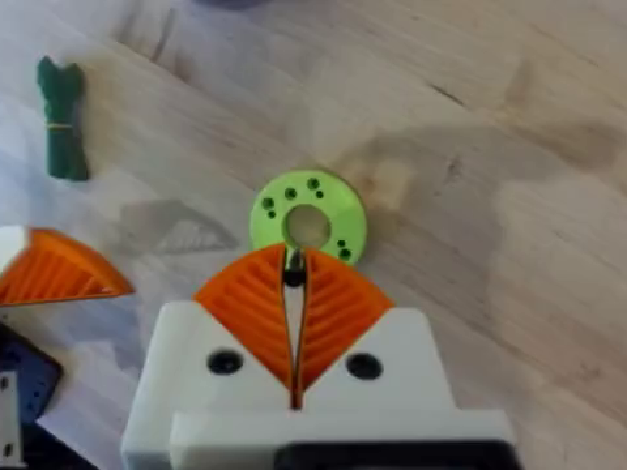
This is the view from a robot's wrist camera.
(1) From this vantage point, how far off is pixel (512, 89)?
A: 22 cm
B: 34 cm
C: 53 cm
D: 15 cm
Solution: B
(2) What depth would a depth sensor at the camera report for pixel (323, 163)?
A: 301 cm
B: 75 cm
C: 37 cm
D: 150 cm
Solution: C
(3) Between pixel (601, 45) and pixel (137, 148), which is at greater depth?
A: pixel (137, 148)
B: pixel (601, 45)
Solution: A
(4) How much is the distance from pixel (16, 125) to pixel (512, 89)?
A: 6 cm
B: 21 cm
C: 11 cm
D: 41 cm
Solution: D
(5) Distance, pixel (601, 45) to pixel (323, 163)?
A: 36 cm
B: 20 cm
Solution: B
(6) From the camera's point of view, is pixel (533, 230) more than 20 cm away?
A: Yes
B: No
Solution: A
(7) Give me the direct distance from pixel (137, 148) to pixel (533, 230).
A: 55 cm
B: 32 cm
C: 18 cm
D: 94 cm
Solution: B
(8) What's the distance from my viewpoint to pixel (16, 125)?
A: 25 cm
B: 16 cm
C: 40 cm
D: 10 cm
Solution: C
